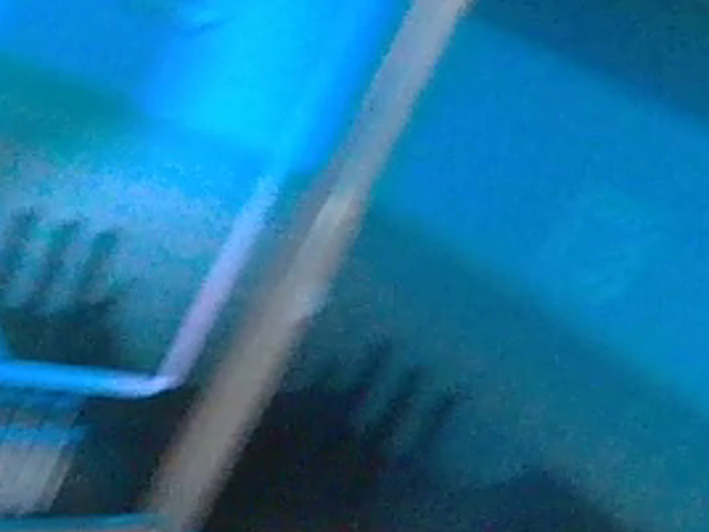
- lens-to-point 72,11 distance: 30 inches
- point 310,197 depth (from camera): 40 inches
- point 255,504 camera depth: 41 inches
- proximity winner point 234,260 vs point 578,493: Point 578,493
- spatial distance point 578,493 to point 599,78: 14 inches
